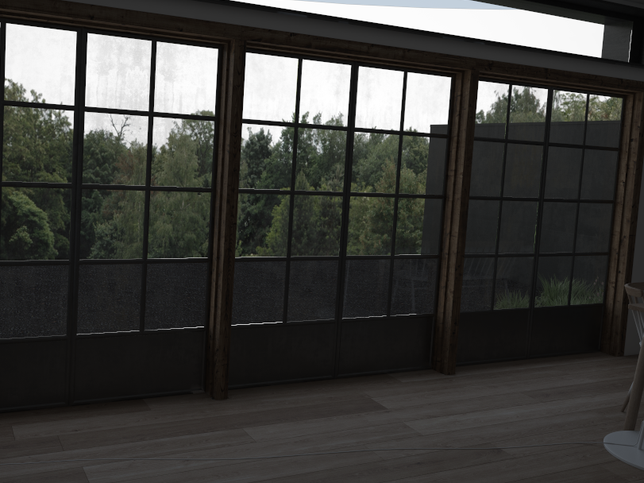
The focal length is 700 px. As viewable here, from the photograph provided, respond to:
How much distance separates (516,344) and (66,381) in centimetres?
344

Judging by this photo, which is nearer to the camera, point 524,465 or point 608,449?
point 524,465

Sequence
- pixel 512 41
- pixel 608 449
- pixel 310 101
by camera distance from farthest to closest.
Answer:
pixel 512 41 → pixel 310 101 → pixel 608 449

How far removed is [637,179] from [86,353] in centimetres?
449

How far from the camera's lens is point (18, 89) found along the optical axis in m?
3.62

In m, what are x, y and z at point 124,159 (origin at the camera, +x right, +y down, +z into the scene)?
(-1.14, -0.47, 3.95)

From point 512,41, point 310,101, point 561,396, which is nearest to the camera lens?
point 310,101

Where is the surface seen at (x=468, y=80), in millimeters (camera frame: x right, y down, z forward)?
(1011, -1122, 4930)

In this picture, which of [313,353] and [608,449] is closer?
[608,449]

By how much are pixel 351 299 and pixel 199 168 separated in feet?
4.68

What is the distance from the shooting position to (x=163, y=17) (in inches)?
150

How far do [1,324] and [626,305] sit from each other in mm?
4828

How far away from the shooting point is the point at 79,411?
12.9 feet

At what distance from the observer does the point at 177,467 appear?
335 cm

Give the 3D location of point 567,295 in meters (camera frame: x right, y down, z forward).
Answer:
(1.98, 0.44, 5.88)

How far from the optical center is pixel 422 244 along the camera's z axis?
509 centimetres

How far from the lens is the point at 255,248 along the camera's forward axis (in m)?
4.44

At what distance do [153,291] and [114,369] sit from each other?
20.1 inches

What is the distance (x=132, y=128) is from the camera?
13.0ft

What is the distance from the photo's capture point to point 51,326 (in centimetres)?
388

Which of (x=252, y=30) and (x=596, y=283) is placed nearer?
(x=252, y=30)

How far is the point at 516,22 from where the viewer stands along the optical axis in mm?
5215

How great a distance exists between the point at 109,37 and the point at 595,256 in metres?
4.25
